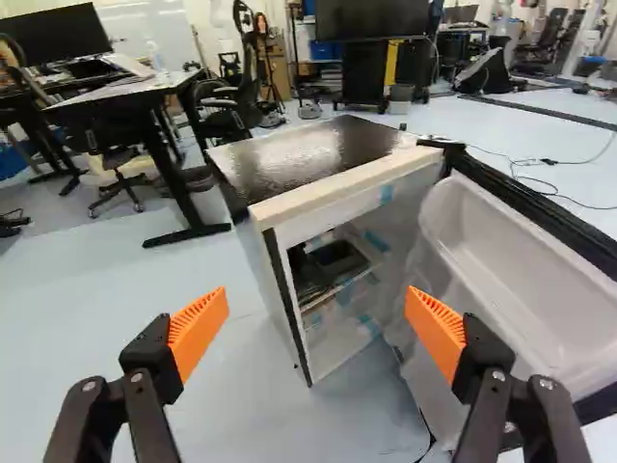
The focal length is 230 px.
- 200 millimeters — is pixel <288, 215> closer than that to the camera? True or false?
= False.
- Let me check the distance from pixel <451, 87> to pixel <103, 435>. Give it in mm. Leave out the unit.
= 6574
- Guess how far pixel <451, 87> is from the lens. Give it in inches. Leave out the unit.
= 192.4
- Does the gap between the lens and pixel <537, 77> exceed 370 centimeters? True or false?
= True.
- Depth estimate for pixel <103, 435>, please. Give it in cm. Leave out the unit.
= 9.5
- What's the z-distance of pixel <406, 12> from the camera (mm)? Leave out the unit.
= 2987
